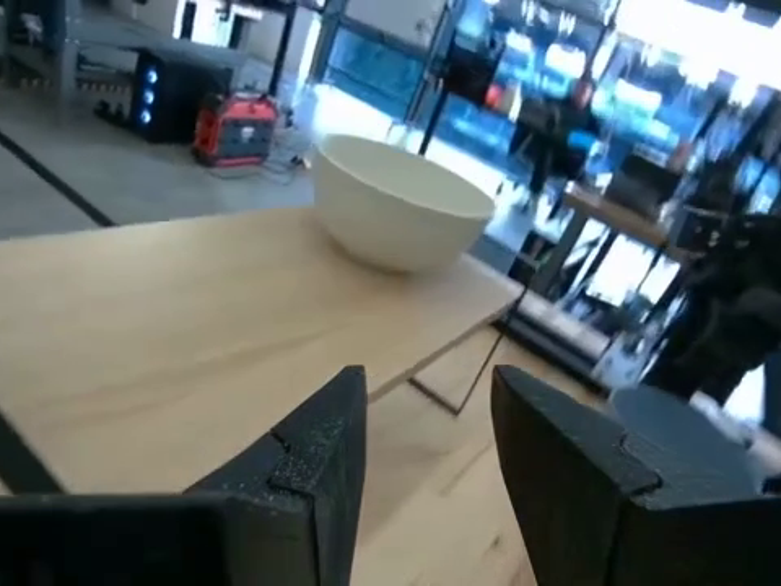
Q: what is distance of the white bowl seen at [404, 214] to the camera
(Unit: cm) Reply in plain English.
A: The white bowl sits 36.3cm from the camera.
